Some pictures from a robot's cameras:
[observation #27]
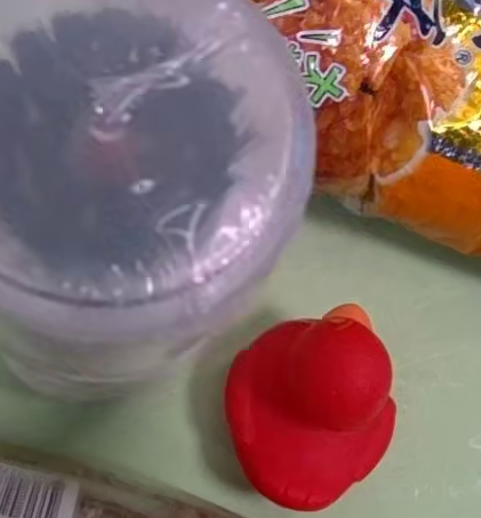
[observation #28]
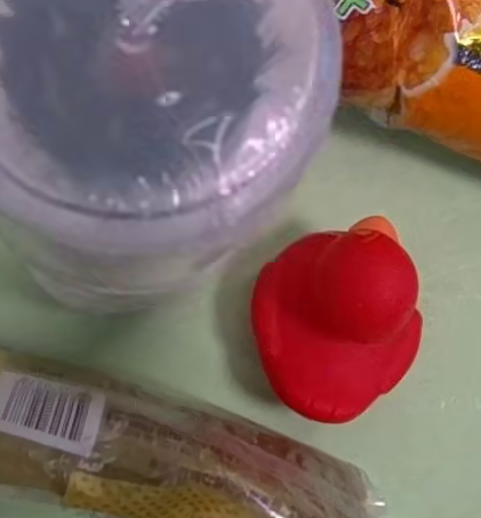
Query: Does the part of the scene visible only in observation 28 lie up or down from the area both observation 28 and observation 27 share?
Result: down
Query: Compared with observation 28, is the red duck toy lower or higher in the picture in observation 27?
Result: lower
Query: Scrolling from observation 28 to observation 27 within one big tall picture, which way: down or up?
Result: up
